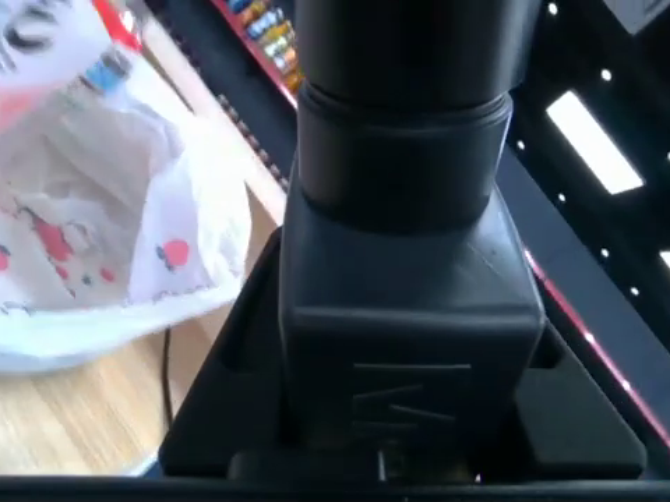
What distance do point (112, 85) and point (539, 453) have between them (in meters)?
0.356

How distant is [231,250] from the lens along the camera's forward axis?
35.7 centimetres

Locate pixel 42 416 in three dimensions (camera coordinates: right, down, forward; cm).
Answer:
(-17.4, 9.9, 27.3)

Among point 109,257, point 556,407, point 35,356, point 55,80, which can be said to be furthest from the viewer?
point 109,257

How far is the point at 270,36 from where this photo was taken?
1.956m

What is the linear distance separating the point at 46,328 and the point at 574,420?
0.864ft

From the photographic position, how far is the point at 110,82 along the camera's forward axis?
32.3 cm

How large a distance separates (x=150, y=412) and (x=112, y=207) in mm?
221

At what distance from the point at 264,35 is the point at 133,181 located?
1730 mm

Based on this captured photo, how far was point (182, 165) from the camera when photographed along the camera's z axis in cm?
38.2

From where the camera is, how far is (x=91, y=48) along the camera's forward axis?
0.966ft

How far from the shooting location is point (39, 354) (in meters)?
0.248

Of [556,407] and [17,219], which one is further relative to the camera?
[17,219]

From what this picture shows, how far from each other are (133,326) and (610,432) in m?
0.261

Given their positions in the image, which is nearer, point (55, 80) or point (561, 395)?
point (561, 395)

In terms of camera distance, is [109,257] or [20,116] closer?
[20,116]

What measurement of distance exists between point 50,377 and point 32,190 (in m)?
0.202

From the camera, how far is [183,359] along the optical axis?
0.462 meters

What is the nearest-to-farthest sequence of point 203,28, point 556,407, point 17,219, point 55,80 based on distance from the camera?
point 556,407 → point 55,80 → point 17,219 → point 203,28

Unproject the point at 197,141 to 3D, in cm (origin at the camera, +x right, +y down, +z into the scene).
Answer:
(-11.5, -9.2, 38.4)

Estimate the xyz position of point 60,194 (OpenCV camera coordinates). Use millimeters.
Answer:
(-266, -55, 445)

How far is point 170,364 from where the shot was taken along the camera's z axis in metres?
0.434

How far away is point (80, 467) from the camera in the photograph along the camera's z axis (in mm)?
275
